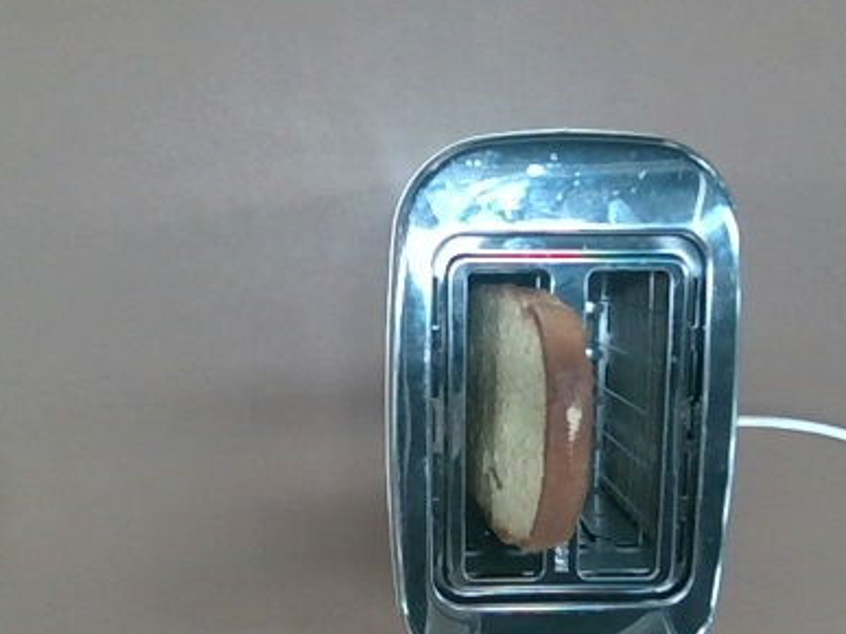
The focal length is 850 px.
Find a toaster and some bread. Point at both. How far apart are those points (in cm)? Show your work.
Toaster: at (617, 224), depth ≈ 35.7 cm
Bread: at (530, 383), depth ≈ 33.3 cm
Offset across the image ≈ 7.9 cm
Depth offset = 35.7 - 33.3 = 2.4 cm
Distance = sqrt(offset across the image^2 + depth offset^2) = sqrt(7.9^2 + 2.4^2) = 8.3 cm
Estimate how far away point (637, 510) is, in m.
0.413
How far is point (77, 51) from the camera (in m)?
0.517
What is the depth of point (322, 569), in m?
0.569
